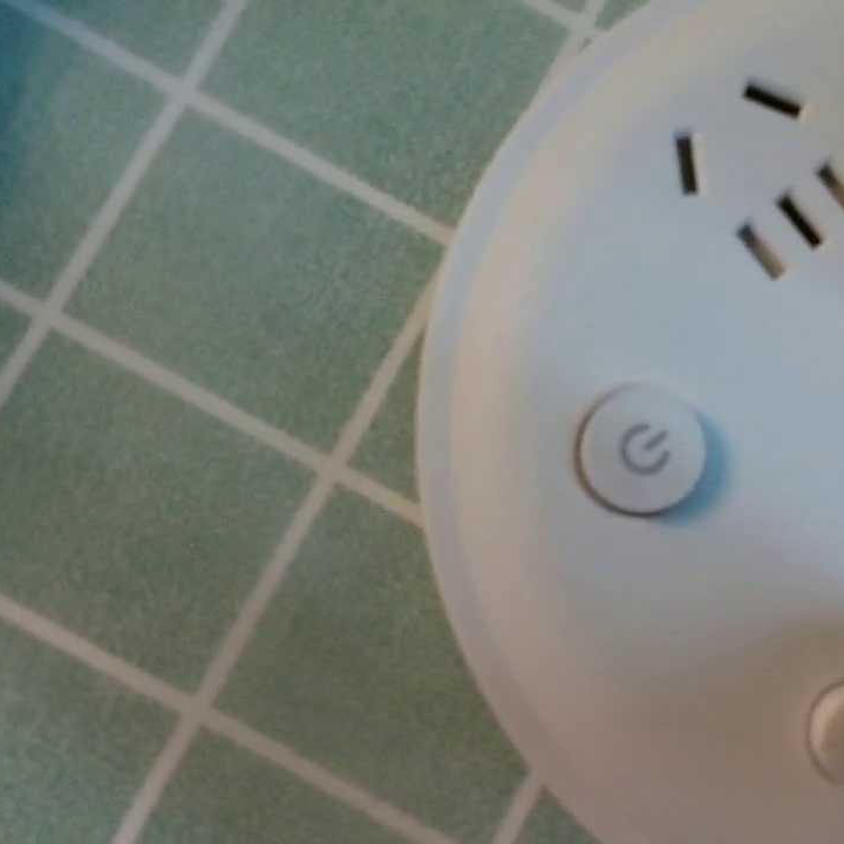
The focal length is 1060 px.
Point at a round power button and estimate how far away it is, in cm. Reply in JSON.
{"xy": [645, 431], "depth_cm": 11.9}
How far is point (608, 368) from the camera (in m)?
0.121
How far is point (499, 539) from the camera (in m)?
0.121
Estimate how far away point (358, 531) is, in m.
0.149
